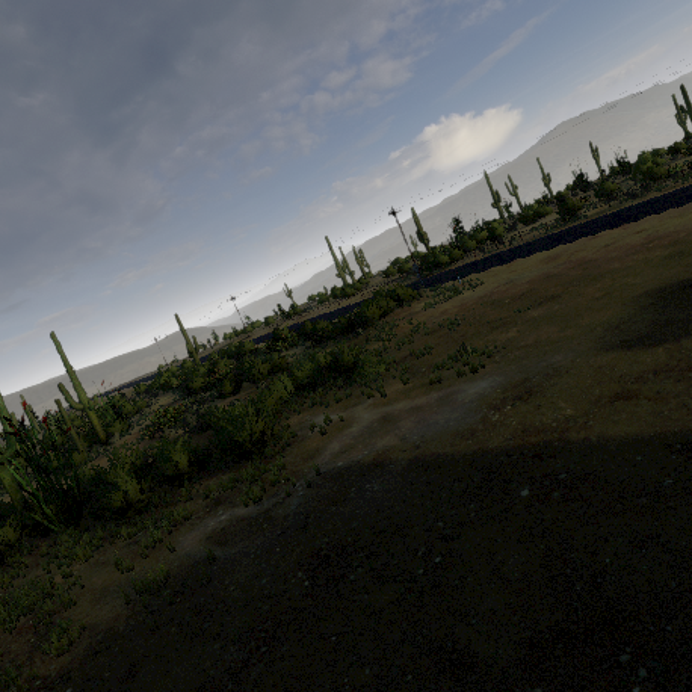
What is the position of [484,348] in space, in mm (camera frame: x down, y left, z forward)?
(60, -4956, 18101)

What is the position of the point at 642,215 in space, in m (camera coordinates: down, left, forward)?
(-7.78, -17.43, 29.83)

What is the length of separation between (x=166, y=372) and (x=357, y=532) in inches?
2714

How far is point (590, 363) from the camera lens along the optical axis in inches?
510

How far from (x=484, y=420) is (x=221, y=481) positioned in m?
8.55

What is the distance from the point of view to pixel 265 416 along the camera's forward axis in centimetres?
1790

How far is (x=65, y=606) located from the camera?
11.9 m

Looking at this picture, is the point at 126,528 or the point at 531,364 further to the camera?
the point at 126,528

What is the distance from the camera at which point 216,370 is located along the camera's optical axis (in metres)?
45.1

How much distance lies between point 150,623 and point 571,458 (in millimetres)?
8640

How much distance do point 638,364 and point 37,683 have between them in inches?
571

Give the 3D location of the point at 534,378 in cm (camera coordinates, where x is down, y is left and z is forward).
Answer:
(86, -506, 1371)

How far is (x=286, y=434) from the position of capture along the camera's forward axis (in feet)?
60.1

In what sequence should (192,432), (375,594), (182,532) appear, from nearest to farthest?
1. (375,594)
2. (182,532)
3. (192,432)

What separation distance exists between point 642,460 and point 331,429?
34.4ft

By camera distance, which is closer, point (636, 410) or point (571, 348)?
point (636, 410)

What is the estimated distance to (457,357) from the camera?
61.4ft

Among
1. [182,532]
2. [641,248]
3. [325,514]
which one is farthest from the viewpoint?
[641,248]

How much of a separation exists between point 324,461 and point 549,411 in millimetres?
6464

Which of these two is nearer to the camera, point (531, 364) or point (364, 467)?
point (364, 467)

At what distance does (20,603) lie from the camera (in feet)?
42.6

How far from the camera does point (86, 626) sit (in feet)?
35.3

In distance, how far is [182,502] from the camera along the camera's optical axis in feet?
54.5
